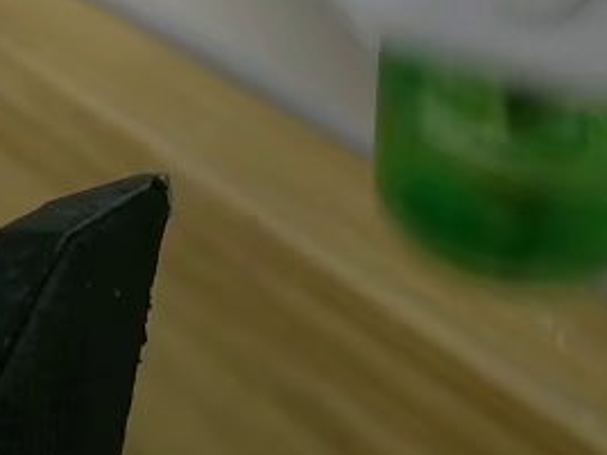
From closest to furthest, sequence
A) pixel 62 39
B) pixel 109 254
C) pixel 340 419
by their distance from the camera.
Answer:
1. pixel 109 254
2. pixel 340 419
3. pixel 62 39

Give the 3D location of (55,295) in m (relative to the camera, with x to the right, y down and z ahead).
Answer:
(-0.020, 0.005, 0.075)

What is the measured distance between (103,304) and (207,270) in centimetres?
29.2

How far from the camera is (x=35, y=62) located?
0.484m

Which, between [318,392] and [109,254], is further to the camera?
[318,392]

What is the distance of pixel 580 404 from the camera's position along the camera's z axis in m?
0.312

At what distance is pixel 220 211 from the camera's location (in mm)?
396

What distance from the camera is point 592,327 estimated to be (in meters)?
0.330

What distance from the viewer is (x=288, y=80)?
0.425 metres

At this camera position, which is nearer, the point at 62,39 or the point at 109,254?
the point at 109,254

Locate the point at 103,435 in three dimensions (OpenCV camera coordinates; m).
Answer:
(-0.018, 0.019, 0.086)

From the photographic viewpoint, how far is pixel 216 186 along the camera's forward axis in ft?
1.332

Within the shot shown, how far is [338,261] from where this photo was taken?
36.7 centimetres

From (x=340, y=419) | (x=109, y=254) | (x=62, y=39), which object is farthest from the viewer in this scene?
(x=62, y=39)

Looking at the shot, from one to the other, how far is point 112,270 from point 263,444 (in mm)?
250

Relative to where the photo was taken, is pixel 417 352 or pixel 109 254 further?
pixel 417 352

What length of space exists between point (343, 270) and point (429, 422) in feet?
0.240

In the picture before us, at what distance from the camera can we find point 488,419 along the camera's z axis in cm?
31.7

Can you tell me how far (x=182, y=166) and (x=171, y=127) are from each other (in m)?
0.027

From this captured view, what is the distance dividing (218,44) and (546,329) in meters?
0.223

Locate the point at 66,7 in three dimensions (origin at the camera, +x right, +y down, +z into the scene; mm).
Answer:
(-134, -125, 507)

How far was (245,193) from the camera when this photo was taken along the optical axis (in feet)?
1.311

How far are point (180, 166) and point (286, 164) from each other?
0.050m
